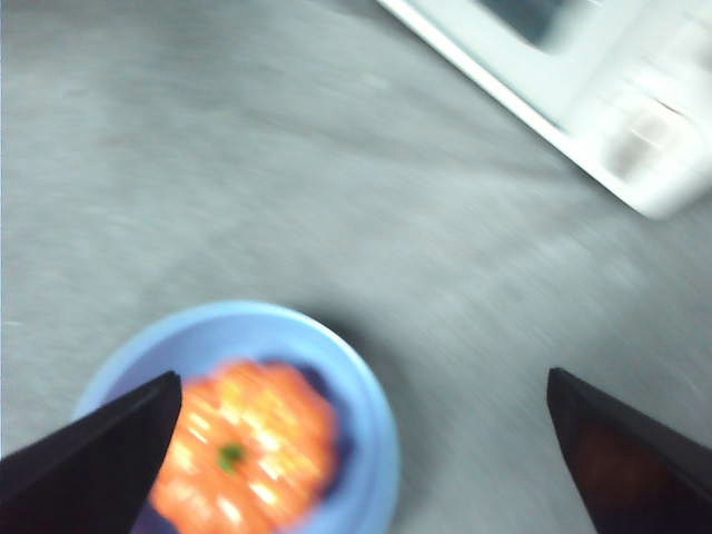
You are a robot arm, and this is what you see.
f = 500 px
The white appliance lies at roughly 0.235 m from the camera.
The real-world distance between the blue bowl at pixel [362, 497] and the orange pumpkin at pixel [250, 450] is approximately 0.059 m.
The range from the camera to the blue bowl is 0.232 m.
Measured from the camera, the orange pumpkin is 0.211 m away.
